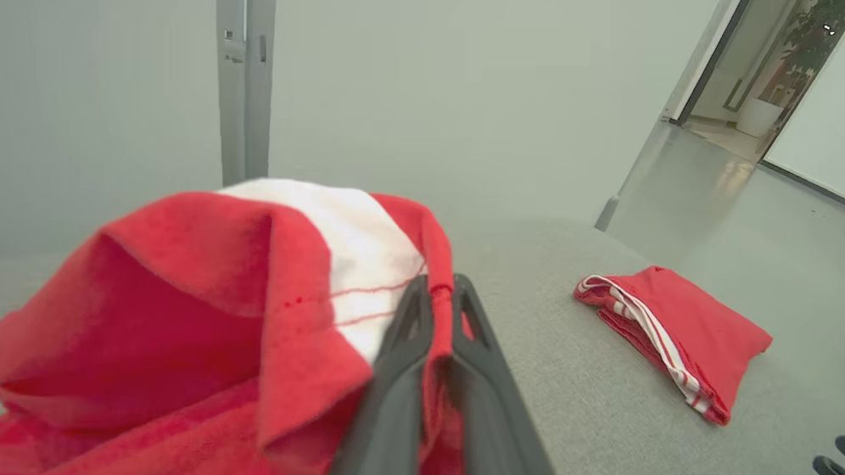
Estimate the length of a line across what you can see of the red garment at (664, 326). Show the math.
Physical size ≈ 17.2 cm
Edge pixels: (591, 276), (741, 379)
Apparent size = √((741 - 591)² + (379 - 276)²) = 182 px
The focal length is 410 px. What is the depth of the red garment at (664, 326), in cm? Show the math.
Distance = focal length · physical size / apparent size = 410 · 17.2 / 182 = 38.7 cm
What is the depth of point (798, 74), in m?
3.309
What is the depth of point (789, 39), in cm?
336.3
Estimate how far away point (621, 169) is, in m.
1.135
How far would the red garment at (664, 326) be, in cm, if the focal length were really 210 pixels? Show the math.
Distance = focal length · physical size / apparent size = 210 · 17.2 / 182 = 19.8 cm
